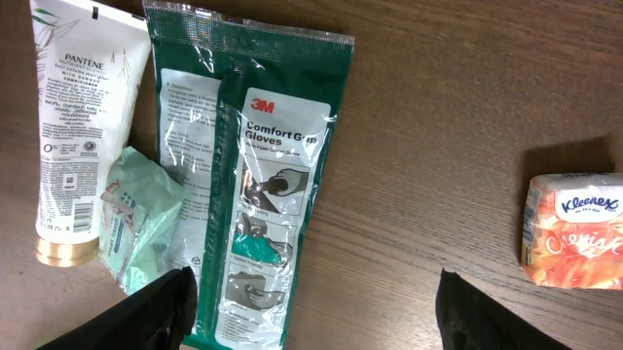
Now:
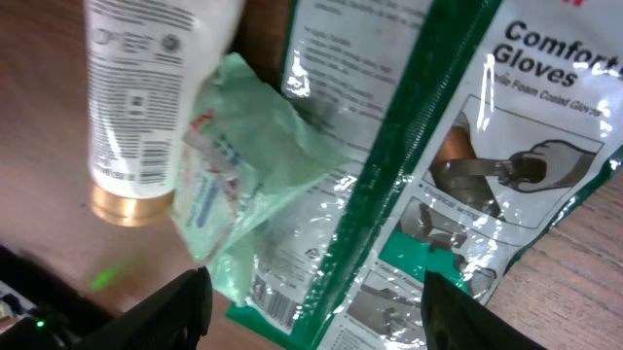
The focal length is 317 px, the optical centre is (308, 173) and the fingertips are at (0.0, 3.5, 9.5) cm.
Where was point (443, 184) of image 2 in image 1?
[248, 200]
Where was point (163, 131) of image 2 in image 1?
[87, 196]
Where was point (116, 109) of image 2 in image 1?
[56, 186]
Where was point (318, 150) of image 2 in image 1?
[177, 191]
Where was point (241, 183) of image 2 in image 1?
[136, 216]
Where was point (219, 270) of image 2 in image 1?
[132, 281]
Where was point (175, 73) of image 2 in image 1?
[94, 161]
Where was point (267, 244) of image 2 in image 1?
[167, 262]
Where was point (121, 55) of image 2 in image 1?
[59, 156]
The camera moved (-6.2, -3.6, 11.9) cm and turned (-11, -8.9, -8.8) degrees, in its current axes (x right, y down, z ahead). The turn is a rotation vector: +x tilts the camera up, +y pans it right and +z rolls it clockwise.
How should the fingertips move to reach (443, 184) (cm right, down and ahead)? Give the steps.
In image 1: (248, 200)
Lens distortion: small
Corrected for the turn = (248, 200) rotated by (11, 8.9, 8.8) degrees = (299, 133)
Disparity in x = 299 - 443 = -144 px
Pixels from centre = 299 - 308 = -9 px
Depth = (focal length * move right - pixels from centre * move ahead) / disparity = (317 * (-6.2) - (-9) * 11.9) / (-144) = (-1965.4 - (-107.1)) / (-144) = -1858.3 / (-144) = 12.9 cm
Right of the camera = (x - centre x) * depth / focal length = (443 - 308) * 12.9 / 317 = 5.5 cm
Down from the camera = (y - centre y) * depth / focal length = (184 - 173) * 12.9 / 317 = 0.4 cm
Offset = (right, down, depth) - fingertips = (5.5, 0.4, 12.9) - (0.0, 3.5, 9.5) = (5.5, -3.1, 3.4) cm
Between the fingers? no
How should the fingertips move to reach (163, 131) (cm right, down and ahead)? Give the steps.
In image 1: (87, 196)
Lens distortion: small
Corrected for the turn = (87, 196) rotated by (11, 8.9, 8.8) degrees = (155, 108)
Disparity in y = 108 - 131 = -23 px
Pixels from centre = 108 - 173 = -65 px
Depth = (focal length * move down - pixels from centre * move ahead) / disparity = (317 * (-3.6) - (-65) * 11.9) / (-23) = (-1141.2 - (-773.5)) / (-23) = -367.7 / (-23) = 16.0 cm
Right of the camera = (x - centre x) * depth / focal length = (163 - 308) * 16.0 / 317 = -7.3 cm
Down from the camera = (y - centre y) * depth / focal length = (131 - 173) * 16.0 / 317 = -2.1 cm
Offset = (right, down, depth) - fingertips = (-7.3, -2.1, 16.0) - (0.0, 3.5, 9.5) = (-7.3, -5.6, 6.5) cm
Between the fingers? no
